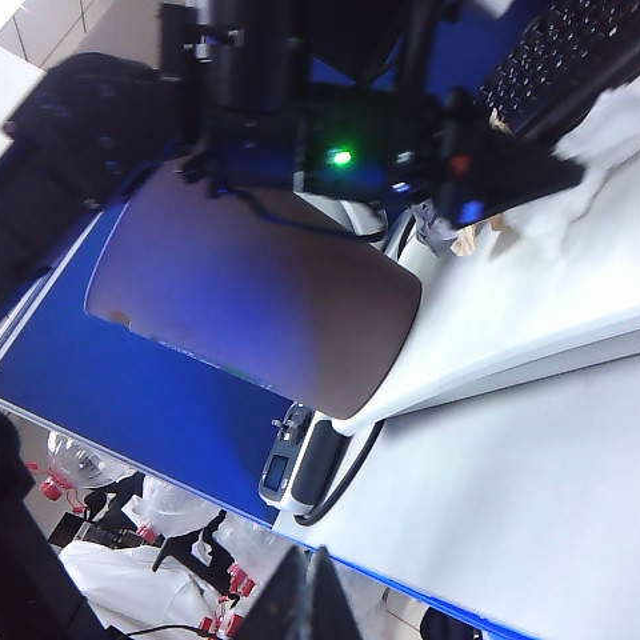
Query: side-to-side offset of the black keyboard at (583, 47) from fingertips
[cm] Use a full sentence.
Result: With respect to the gripper tips, the lateral displacement of the black keyboard at (583, 47) is 15.1 cm right.
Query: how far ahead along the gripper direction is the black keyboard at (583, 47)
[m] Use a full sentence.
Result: In the pointing direction, the distance still to close between the jaws and the black keyboard at (583, 47) is 0.392 m.
